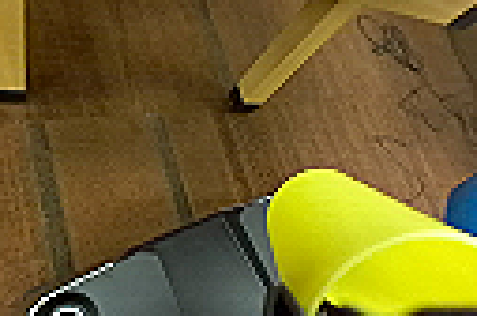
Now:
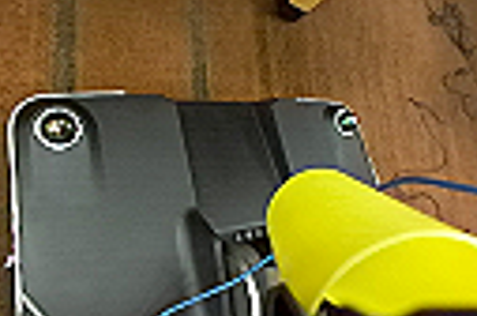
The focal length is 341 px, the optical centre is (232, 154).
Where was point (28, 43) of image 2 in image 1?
[23, 235]
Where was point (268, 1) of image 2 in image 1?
[224, 100]
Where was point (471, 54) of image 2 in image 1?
[421, 69]
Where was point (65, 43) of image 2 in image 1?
[55, 221]
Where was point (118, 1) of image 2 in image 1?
[92, 160]
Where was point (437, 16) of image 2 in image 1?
[380, 47]
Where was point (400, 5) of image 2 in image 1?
[342, 51]
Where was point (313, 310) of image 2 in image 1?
on the gripper
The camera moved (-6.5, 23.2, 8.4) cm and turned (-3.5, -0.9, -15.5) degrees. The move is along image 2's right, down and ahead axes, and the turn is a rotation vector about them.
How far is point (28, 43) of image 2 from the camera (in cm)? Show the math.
In image 1: (23, 235)
Lens distortion: small
Without the rotation = (23, 235) rotated by (3.5, 0.9, 15.5) degrees = (21, 156)
Parallax in y = 156 - 43 = 113 px
Pixels from centre = 156 - 154 = 2 px
Depth = (focal length * move down - pixels from centre * move ahead) / parallax = (341 * 23.2 - 2 * 8.4) / 113 = (7911.2 - 16.8) / 113 = 7894.4 / 113 = 69.9 cm
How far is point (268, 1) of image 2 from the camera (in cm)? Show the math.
In image 1: (224, 100)
Lens distortion: small
Without the rotation = (224, 100) rotated by (3.5, 0.9, 15.5) degrees = (247, 79)
Parallax in y = 79 - 1 = 78 px
Pixels from centre = 79 - 154 = -75 px
Depth = (focal length * move down - pixels from centre * move ahead) / parallax = (341 * 23.2 - (-75) * 8.4) / 78 = (7911.2 - (-630)) / 78 = 8541.2 / 78 = 109.5 cm
